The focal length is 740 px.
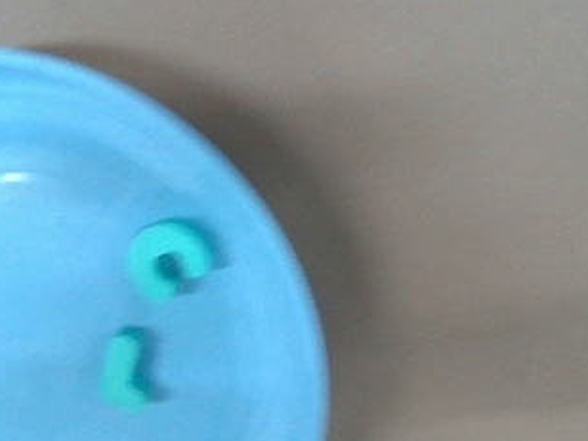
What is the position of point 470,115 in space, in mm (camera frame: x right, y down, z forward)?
(47, -28, 206)

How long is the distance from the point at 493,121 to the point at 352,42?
4.4cm

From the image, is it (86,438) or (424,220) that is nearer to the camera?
(424,220)

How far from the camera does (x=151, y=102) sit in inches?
8.39

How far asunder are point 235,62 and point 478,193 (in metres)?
0.077

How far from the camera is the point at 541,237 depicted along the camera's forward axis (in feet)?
0.700

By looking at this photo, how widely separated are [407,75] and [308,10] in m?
0.032

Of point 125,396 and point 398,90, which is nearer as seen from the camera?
point 398,90

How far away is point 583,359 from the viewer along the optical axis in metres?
0.222

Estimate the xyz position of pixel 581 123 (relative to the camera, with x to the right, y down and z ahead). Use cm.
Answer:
(7.6, -2.6, 20.4)

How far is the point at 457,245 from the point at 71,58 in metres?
0.124

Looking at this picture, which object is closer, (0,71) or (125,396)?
(0,71)

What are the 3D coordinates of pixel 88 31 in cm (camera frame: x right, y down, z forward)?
(-5.9, -5.4, 20.9)

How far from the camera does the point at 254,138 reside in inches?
8.39

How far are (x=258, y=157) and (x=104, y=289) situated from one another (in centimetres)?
6.3

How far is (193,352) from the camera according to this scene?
0.227 metres

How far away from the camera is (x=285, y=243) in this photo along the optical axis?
0.655ft

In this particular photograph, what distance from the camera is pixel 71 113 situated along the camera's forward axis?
0.678 ft

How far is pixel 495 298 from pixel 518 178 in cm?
3.6

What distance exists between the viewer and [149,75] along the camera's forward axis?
211 millimetres

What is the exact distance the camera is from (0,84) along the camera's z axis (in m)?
0.204
